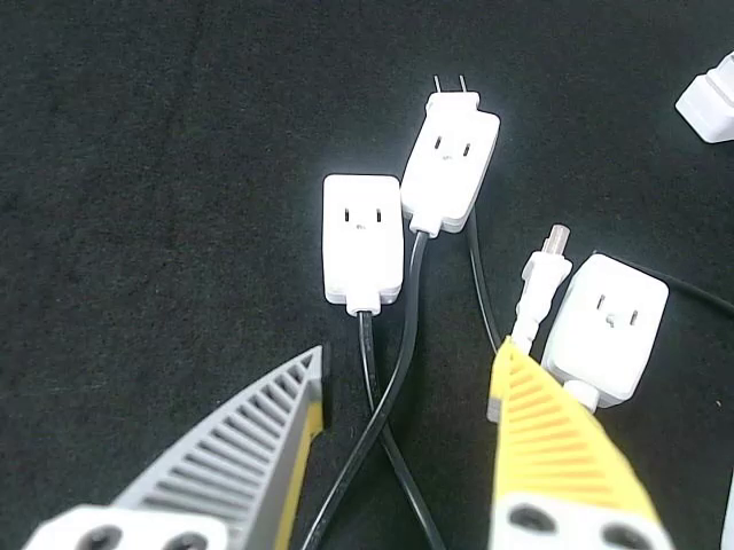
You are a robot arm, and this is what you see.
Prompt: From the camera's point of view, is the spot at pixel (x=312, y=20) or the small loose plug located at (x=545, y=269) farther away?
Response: spot at pixel (x=312, y=20)

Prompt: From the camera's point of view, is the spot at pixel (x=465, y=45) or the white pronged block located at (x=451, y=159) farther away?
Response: spot at pixel (x=465, y=45)

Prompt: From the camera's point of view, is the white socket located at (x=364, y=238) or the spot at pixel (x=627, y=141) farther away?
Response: spot at pixel (x=627, y=141)

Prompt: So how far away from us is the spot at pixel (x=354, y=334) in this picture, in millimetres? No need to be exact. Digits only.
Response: 194

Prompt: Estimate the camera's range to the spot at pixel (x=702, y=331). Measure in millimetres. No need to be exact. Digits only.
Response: 205

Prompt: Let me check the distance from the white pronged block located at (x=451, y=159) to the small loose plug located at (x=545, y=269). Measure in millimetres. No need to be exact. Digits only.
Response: 56

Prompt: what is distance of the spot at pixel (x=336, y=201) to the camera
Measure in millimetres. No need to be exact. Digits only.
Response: 197

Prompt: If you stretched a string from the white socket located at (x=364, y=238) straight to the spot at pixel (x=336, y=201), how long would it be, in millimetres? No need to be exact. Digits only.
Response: 19

